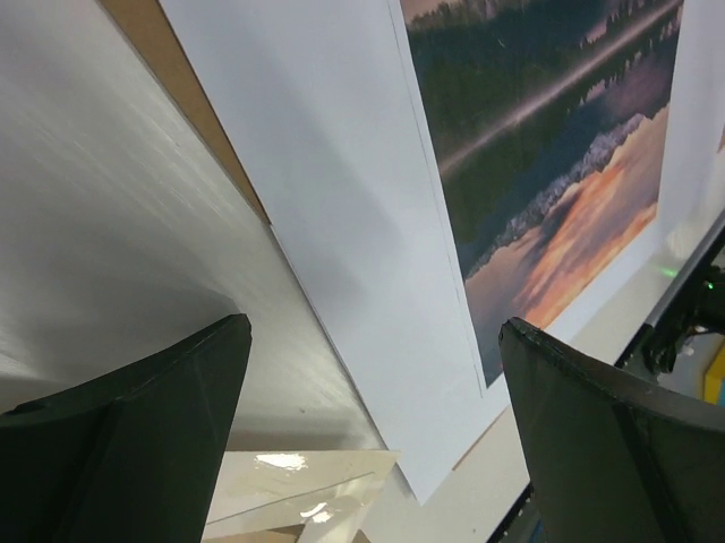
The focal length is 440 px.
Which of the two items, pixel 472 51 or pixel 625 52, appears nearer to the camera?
pixel 472 51

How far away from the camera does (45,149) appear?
3.99 inches

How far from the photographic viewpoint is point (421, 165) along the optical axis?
173 mm

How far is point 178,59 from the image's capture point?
0.362 feet

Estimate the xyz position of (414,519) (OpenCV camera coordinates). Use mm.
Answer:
(29, 159, 282)

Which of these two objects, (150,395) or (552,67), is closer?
(150,395)

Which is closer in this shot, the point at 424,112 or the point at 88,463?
the point at 88,463

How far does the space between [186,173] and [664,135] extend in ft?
1.031

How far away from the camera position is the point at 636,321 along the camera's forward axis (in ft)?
1.348

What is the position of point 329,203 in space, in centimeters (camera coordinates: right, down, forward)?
(-1.4, -2.4, 15.4)

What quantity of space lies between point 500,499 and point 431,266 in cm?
26.8

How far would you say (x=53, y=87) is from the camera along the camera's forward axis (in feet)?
0.321

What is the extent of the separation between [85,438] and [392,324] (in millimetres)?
141

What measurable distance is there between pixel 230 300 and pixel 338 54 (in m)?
0.085

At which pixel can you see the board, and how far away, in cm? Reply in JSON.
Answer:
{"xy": [169, 55], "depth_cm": 10.9}

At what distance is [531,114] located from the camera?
20.3cm

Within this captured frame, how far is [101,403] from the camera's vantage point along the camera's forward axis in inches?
3.00

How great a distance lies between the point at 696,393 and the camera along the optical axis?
27.92 inches
